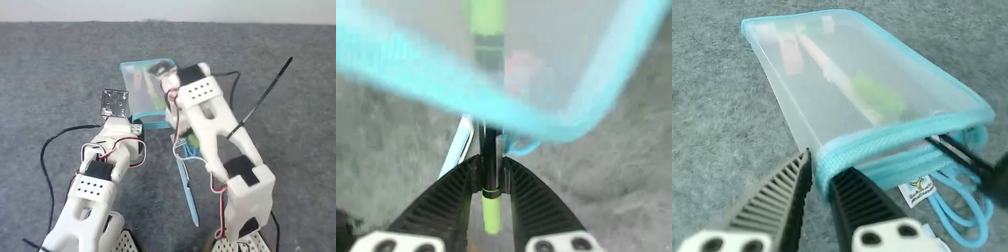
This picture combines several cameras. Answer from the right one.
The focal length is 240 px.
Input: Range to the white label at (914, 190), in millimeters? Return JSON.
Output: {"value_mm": 172}
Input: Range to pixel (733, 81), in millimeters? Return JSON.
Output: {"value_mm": 195}
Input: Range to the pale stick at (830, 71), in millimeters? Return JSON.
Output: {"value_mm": 201}
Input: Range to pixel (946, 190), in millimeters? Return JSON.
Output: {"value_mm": 181}
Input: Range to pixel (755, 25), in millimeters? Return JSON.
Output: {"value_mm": 216}
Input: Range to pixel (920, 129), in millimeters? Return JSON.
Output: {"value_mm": 125}
